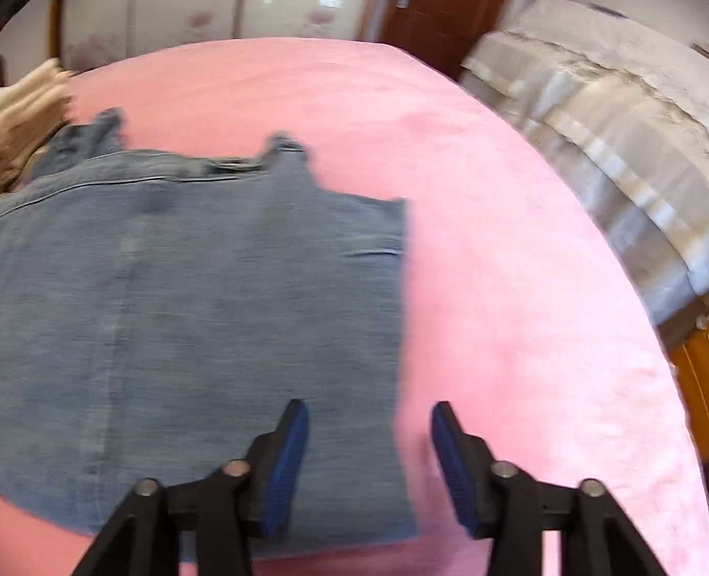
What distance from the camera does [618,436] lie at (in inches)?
5.24

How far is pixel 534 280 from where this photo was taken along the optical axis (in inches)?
7.84

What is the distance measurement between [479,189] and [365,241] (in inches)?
6.23

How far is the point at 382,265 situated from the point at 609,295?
8.84 inches

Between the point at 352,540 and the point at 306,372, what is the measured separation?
6.8cm

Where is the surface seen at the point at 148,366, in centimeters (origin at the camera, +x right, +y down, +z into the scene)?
(-9.3, 3.2, 11.6)

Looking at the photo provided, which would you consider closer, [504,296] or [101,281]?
[101,281]

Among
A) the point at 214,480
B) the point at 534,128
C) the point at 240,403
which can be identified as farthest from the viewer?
the point at 534,128

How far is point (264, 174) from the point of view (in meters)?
0.211

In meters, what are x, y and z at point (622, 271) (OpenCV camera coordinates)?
(0.301, -0.031, 0.261)

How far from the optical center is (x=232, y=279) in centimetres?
15.0

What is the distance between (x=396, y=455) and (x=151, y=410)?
10.3cm

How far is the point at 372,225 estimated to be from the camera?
0.180 metres

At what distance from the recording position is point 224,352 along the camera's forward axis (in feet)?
0.411

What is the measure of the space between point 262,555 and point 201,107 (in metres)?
0.442

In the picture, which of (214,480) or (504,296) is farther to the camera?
(504,296)

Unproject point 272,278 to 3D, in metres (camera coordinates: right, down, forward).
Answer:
(-0.040, -0.005, 0.151)

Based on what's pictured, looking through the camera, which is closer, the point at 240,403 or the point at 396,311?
the point at 240,403

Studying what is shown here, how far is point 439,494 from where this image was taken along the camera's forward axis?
10.6 centimetres

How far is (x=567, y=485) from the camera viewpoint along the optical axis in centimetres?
11.2

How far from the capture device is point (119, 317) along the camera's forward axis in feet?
0.422

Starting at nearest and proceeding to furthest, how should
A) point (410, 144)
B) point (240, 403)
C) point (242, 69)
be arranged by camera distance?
point (240, 403) < point (410, 144) < point (242, 69)

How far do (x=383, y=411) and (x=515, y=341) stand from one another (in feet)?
0.312
